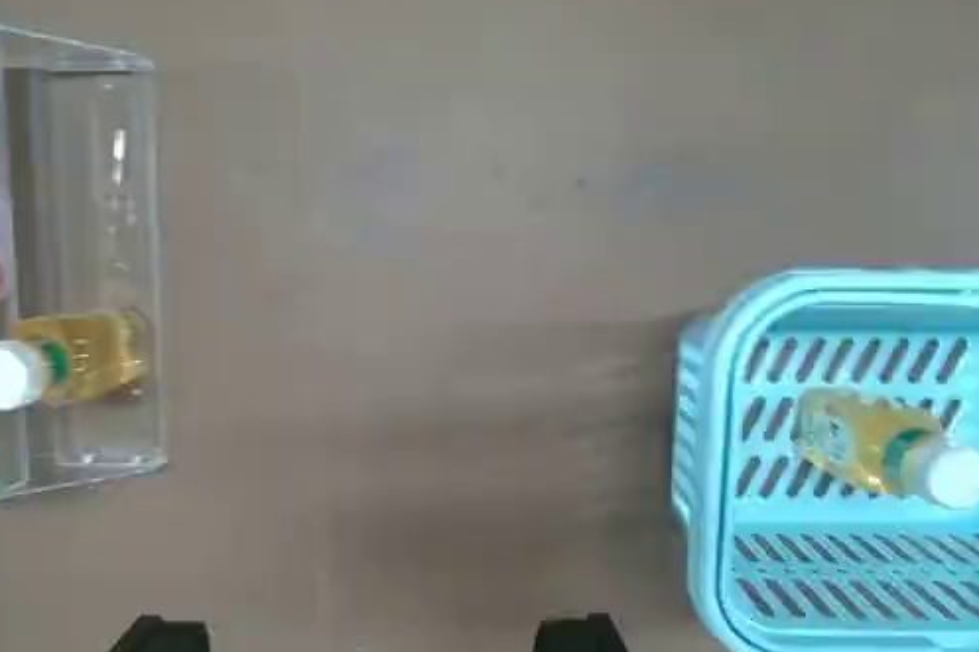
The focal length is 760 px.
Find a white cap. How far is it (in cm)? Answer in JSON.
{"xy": [6, 373], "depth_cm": 44.5}
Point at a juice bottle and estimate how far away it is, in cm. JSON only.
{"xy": [877, 444], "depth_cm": 49.5}
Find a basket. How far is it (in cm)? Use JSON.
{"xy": [816, 576], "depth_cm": 52.6}
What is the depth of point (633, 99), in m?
0.567
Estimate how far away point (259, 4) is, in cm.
56.2
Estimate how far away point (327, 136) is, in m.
0.576
